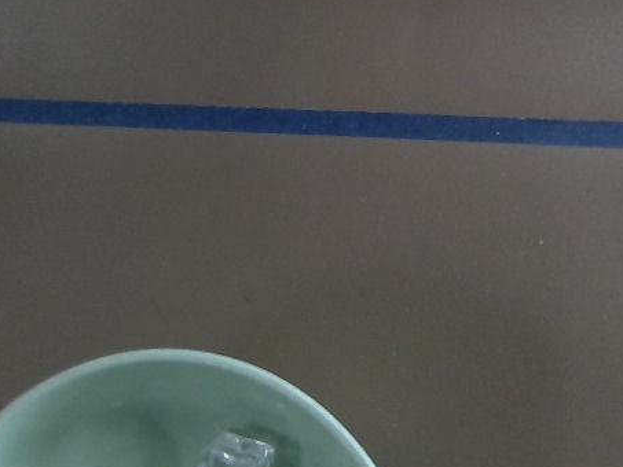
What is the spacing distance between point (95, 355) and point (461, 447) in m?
0.13

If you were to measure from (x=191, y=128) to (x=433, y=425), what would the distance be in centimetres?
13.8

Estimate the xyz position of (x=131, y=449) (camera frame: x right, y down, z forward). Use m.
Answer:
(-0.058, 0.070, 0.209)

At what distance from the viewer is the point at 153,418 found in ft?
0.68

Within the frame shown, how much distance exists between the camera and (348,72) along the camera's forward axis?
0.24 meters

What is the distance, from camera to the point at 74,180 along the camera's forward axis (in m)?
0.24

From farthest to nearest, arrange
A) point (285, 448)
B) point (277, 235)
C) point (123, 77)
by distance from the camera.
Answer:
point (123, 77) → point (277, 235) → point (285, 448)

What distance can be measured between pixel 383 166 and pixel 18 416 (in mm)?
138

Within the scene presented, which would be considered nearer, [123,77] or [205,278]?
[205,278]

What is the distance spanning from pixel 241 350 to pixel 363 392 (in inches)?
1.76

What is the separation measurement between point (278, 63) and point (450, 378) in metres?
0.13

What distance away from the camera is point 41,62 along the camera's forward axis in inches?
10.13

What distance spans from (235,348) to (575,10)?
17.3 centimetres

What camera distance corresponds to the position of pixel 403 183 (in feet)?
0.74

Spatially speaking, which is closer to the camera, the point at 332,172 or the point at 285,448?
the point at 285,448

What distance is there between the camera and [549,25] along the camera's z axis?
22.7 centimetres

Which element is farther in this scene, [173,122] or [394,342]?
[173,122]

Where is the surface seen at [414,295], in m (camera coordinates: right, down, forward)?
(0.036, 0.022, 0.218)

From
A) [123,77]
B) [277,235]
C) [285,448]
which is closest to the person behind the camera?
[285,448]

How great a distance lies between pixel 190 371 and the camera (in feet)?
0.59

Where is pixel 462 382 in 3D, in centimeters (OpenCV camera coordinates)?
(5.0, 5.0, 21.0)

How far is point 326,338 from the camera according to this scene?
22.0cm

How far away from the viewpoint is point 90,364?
0.579ft
